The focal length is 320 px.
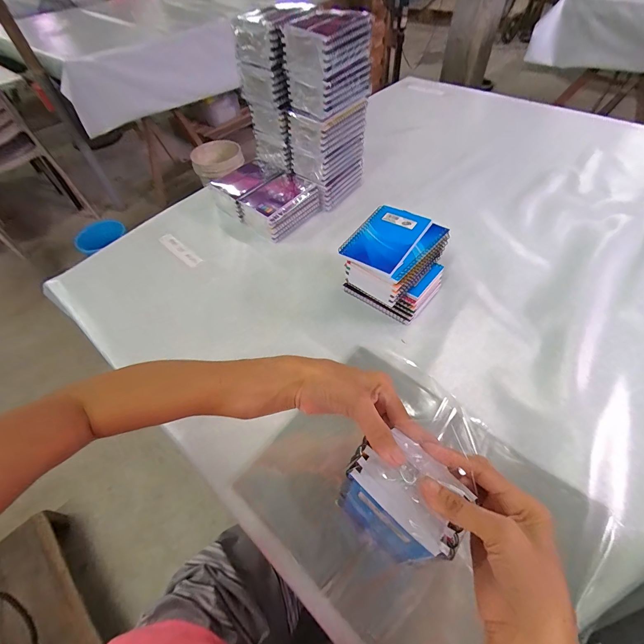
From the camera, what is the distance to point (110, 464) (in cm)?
123.0

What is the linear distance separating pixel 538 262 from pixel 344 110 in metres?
0.451

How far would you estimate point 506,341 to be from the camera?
0.480 metres

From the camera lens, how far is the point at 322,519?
43.9cm

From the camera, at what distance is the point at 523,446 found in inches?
15.25

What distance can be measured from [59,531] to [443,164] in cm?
164.8

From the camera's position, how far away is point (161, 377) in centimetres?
31.1

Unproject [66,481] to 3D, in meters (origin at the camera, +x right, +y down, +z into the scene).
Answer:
(-0.942, 0.586, 1.184)

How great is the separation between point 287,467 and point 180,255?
0.447 meters

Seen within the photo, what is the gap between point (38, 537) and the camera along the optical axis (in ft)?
3.213

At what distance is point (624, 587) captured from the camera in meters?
0.312

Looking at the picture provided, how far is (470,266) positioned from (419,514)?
46.7cm

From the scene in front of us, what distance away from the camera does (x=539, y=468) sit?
369 millimetres

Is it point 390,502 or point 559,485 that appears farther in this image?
point 559,485

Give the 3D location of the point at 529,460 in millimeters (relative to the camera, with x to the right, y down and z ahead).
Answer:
(243, 163, 377)

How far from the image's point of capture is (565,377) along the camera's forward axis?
0.436m

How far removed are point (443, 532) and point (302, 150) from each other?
65.3cm

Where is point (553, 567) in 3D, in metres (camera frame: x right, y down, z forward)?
(0.149, 0.158, 0.207)

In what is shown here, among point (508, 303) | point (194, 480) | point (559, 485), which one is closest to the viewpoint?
point (559, 485)

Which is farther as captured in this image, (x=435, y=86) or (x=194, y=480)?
(x=194, y=480)

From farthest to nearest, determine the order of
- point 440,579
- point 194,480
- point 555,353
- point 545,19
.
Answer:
1. point 545,19
2. point 194,480
3. point 555,353
4. point 440,579

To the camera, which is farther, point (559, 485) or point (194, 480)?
point (194, 480)

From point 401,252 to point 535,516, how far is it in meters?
0.323
